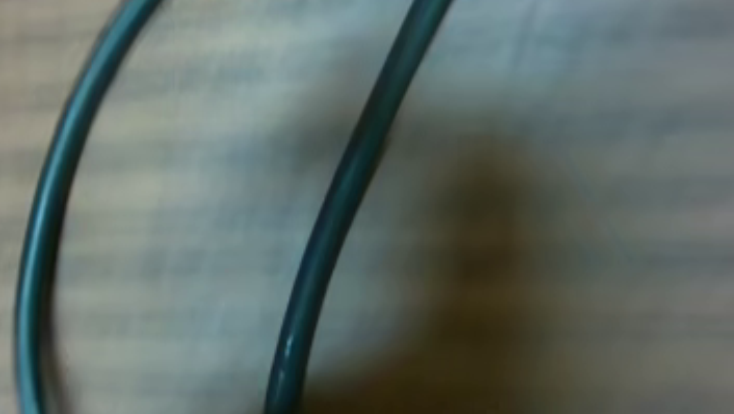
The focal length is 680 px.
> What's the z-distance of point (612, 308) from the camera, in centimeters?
The depth is 9.2 cm.
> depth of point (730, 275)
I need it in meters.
Roughly 0.091 m from the viewpoint.
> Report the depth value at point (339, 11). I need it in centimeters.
9.2 cm.
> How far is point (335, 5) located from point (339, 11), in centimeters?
~0.1 cm
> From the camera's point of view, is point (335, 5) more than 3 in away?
yes
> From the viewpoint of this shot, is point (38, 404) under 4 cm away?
no
